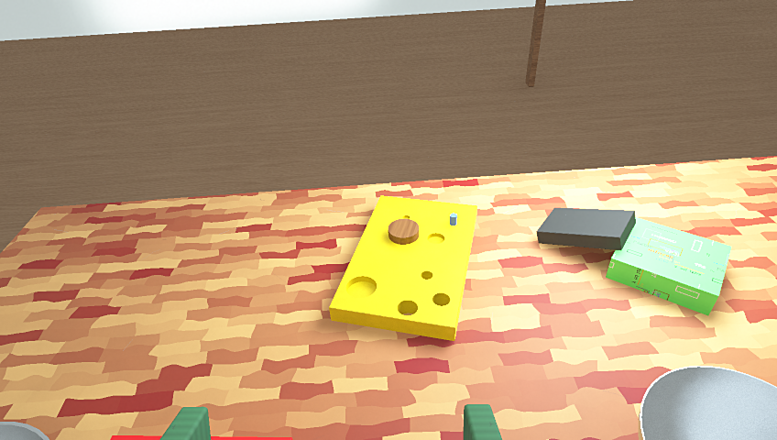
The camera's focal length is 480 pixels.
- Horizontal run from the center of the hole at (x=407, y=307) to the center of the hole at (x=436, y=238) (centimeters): 12
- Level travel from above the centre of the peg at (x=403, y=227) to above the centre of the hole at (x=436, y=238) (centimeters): 4
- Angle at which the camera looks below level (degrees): 37
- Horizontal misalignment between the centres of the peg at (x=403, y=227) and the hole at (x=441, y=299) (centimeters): 12
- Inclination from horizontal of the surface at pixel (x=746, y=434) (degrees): 62
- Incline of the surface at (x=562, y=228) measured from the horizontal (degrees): 19
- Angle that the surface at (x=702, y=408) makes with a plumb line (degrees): 26
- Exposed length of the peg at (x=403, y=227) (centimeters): 1
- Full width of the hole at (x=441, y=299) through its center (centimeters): 2
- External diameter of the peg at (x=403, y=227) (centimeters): 4
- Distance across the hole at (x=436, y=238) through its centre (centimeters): 2
